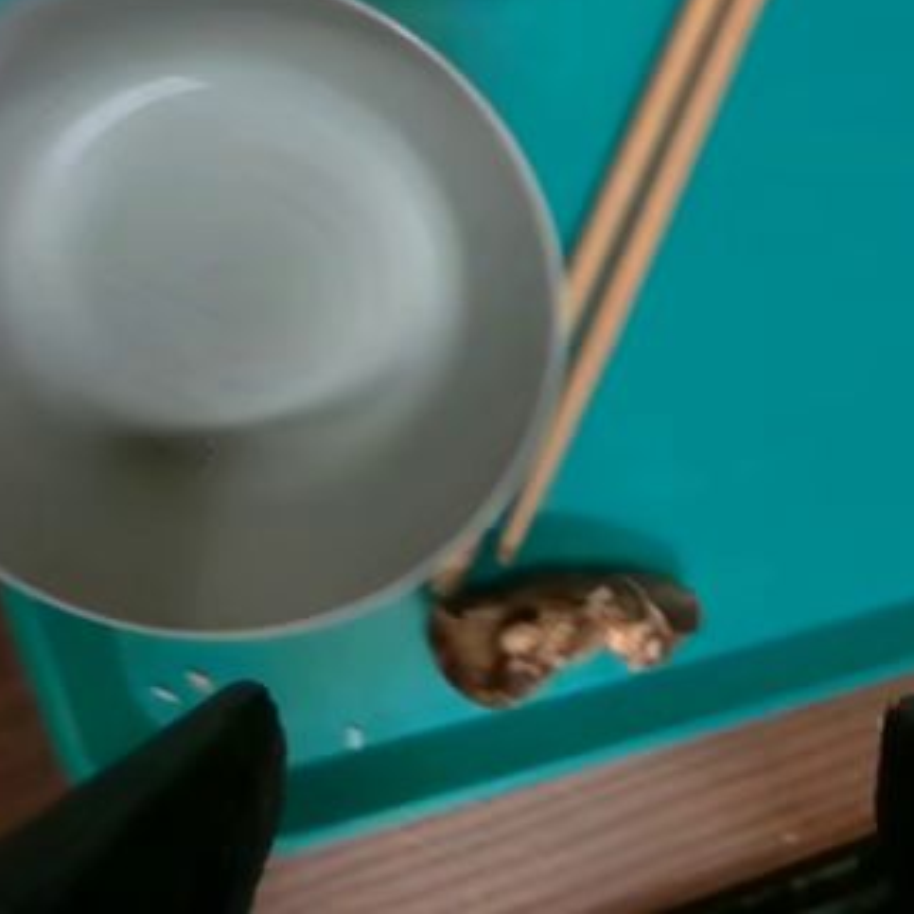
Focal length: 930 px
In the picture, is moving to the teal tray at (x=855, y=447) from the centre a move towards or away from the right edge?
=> Towards
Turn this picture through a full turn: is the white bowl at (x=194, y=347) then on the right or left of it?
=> Left
